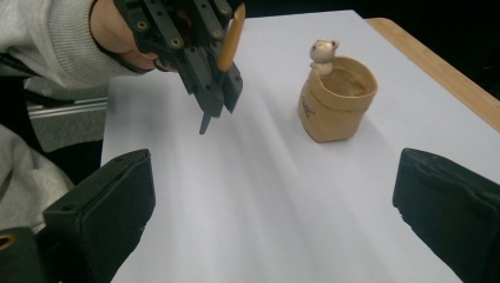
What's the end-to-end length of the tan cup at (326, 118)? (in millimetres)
Approximately 104 millimeters.

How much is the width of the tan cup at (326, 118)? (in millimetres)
Approximately 72 millimeters.

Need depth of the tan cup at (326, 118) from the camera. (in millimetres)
Approximately 286 millimeters.

